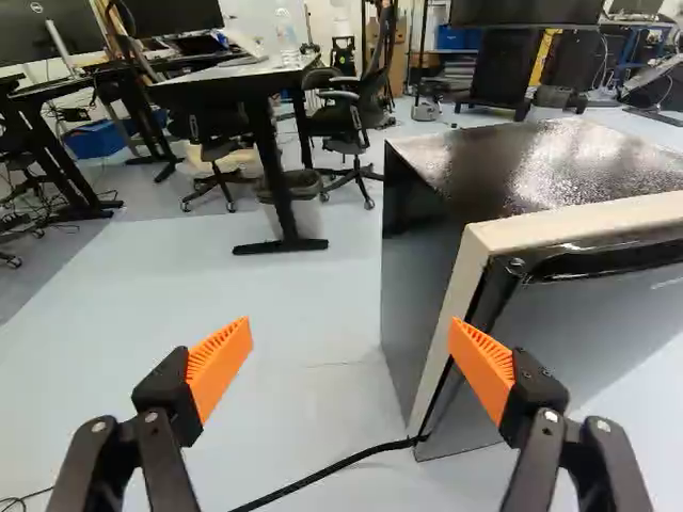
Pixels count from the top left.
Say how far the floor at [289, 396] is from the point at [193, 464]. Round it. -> around 34 centimeters
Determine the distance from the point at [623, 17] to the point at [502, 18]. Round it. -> around 351 centimeters
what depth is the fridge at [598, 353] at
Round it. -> around 41 centimeters
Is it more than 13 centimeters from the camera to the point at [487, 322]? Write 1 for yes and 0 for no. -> 1
